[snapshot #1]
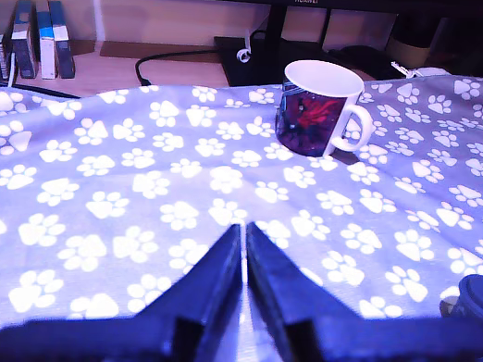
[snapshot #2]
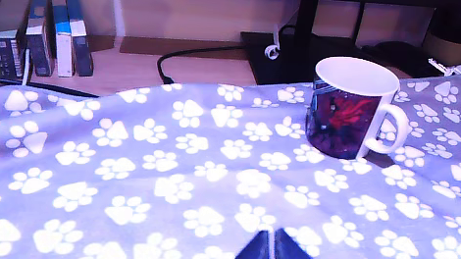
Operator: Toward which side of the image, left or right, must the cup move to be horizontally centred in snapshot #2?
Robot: Left
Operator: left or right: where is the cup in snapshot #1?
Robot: Right
